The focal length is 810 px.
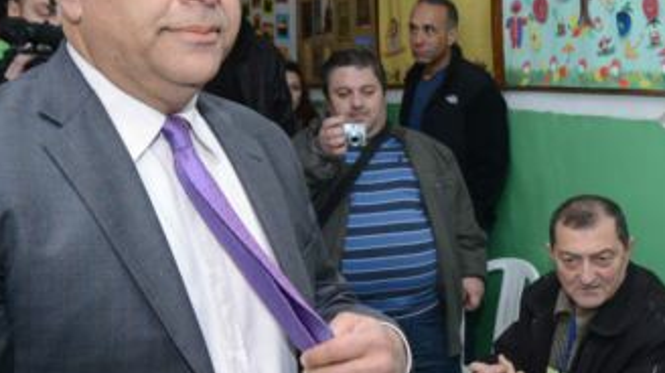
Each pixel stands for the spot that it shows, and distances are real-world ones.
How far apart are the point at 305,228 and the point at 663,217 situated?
1794 millimetres

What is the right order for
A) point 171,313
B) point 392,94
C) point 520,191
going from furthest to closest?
point 392,94, point 520,191, point 171,313

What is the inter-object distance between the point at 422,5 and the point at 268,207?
251 cm

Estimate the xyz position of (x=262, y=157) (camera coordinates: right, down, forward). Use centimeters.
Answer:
(-9, -4, 116)

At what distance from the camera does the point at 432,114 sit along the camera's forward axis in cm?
342

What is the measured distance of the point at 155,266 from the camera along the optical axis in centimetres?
89

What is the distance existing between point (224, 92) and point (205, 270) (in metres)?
2.08

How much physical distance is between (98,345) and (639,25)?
226 cm

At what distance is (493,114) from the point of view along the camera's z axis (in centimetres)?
323

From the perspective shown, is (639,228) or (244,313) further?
(639,228)

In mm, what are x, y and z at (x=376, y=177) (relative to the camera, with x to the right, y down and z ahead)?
(158, -33, 2889)

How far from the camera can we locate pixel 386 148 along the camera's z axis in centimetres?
295

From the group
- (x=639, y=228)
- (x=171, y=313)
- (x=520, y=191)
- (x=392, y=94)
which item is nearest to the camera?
(x=171, y=313)

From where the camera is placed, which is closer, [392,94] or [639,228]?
[639,228]

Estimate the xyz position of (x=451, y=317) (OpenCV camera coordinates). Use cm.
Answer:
(43, 47, 289)

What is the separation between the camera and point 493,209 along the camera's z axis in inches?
134

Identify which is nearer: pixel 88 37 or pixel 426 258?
pixel 88 37

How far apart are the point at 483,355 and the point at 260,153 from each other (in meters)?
2.69

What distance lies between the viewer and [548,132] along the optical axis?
311 cm

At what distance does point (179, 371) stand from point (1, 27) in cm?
152

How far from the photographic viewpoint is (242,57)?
9.92 feet

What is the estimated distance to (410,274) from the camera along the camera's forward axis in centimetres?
283

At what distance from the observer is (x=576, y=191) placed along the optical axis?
118 inches
